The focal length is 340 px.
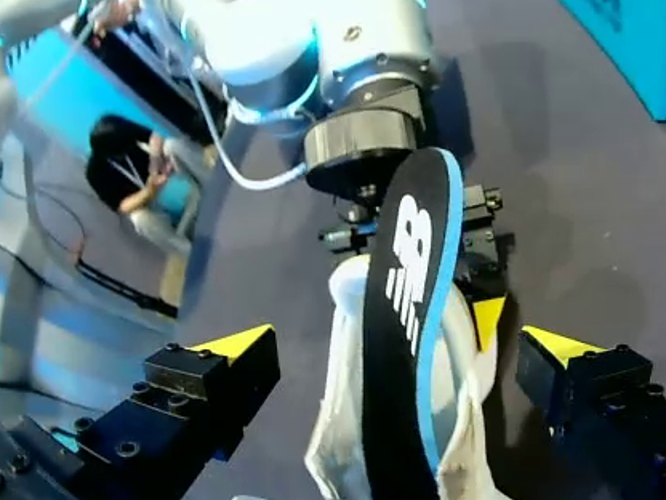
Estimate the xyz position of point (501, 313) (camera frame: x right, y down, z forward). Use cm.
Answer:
(12.2, 5.0, 22.5)

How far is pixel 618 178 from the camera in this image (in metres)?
0.19

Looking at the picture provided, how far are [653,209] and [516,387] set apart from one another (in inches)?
6.86

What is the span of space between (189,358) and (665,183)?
0.32m

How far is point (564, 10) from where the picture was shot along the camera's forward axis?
0.910 feet

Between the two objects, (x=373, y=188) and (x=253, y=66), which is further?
(x=253, y=66)

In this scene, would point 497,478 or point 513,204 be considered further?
point 513,204

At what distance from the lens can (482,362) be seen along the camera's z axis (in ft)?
0.59

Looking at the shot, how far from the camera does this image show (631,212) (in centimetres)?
18.1

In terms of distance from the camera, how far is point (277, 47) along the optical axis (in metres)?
0.25

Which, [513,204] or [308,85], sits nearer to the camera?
[513,204]

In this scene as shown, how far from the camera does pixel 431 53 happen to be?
8.22 inches

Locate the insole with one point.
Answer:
[410, 298]

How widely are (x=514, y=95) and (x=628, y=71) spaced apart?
129 mm

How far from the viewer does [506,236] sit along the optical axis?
9.56 inches

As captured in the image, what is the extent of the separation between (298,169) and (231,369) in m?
0.36

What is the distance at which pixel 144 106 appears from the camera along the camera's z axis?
2.11 metres

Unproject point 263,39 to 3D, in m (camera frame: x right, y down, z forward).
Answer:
(-0.069, -0.178, 0.249)
